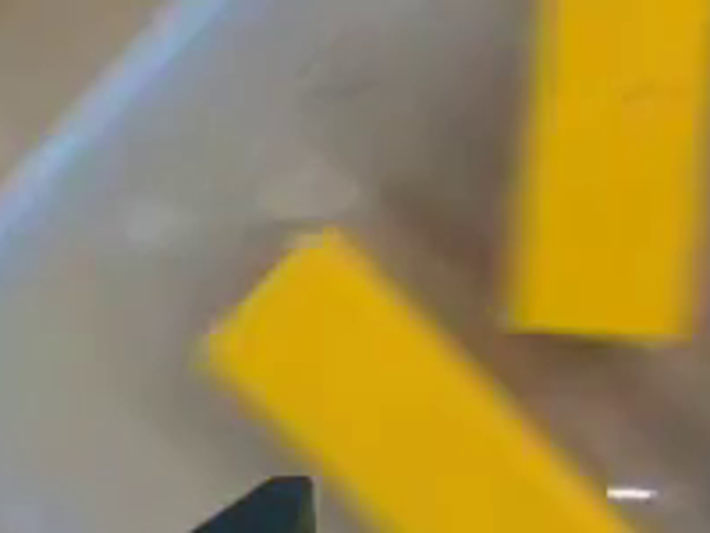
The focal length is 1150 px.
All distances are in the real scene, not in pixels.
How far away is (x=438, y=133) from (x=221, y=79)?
0.040m

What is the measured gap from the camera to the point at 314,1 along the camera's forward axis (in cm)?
20.6

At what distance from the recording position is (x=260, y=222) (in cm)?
21.0

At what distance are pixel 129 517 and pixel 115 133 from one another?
0.234 ft

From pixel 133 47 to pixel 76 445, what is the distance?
0.074 metres

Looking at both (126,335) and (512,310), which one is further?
(126,335)

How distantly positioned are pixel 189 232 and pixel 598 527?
0.293 feet

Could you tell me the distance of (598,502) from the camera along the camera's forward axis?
0.196m

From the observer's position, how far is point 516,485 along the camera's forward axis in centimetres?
19.3

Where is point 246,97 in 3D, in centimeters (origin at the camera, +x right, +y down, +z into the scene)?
(-1.9, -3.0, 20.8)

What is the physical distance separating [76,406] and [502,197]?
0.288 ft

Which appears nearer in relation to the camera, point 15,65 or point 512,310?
point 512,310

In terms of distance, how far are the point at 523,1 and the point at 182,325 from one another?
84mm

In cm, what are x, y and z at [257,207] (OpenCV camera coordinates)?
(-1.7, -1.0, 20.9)

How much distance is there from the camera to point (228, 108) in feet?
0.686

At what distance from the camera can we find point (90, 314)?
0.215 m

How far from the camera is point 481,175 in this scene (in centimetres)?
20.6

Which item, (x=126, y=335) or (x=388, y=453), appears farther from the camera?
(x=126, y=335)

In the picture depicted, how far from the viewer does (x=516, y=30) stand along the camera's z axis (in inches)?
7.97

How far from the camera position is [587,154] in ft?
0.602

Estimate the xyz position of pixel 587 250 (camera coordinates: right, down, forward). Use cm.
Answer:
(3.8, -0.3, 18.6)
